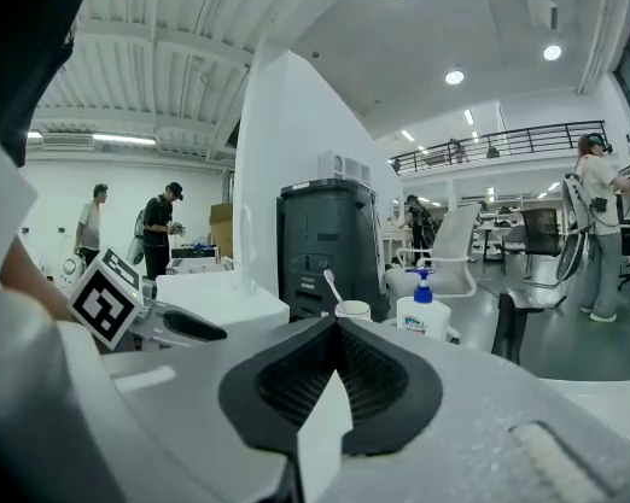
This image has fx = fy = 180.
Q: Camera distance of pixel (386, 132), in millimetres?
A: ~5688 mm
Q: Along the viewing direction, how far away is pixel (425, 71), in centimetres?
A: ~296 cm
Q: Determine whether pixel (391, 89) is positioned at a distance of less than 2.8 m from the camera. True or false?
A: False
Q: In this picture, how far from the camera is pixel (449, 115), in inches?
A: ~158 in
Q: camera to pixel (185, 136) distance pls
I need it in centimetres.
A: ~270 cm
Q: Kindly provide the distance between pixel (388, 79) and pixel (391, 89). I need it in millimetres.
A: ~431 mm
